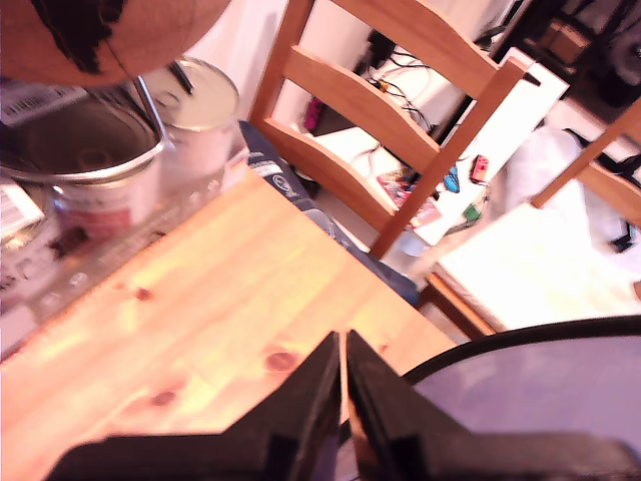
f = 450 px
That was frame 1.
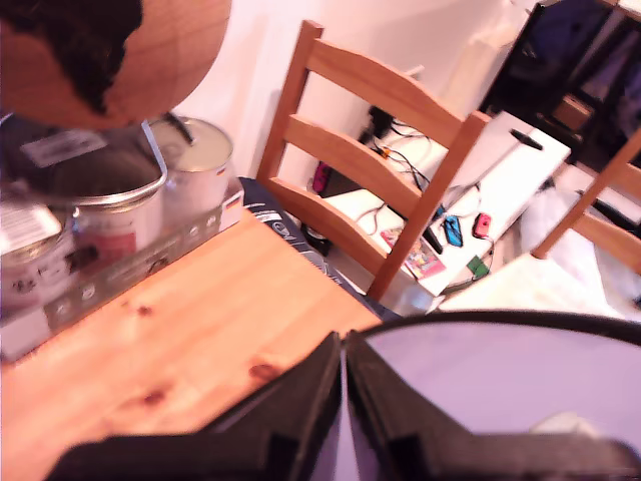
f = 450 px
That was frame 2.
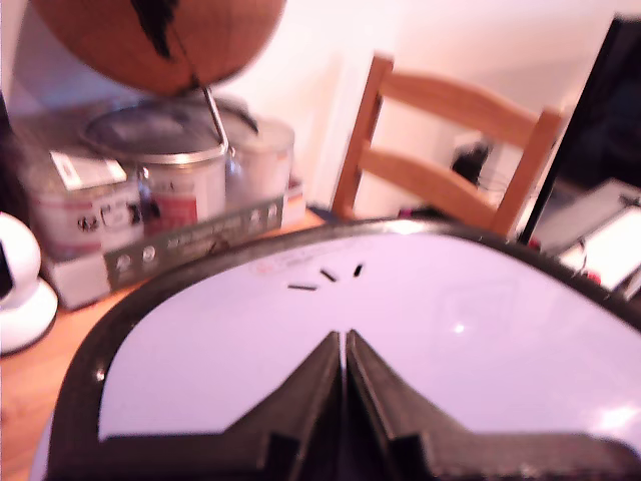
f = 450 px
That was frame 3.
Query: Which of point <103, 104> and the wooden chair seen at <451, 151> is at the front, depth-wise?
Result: Point <103, 104>.
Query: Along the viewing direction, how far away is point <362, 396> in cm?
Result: ~9.5 centimeters.
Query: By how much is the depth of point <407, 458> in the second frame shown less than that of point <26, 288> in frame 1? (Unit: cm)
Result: 28.8 centimeters.
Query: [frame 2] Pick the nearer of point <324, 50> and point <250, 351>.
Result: Point <250, 351>.
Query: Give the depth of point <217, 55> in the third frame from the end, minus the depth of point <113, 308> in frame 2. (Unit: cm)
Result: 25.9 centimeters.
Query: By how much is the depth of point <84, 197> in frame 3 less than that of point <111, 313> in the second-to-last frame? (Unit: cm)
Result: 7.9 centimeters.
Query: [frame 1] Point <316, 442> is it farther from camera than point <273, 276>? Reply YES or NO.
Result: NO.
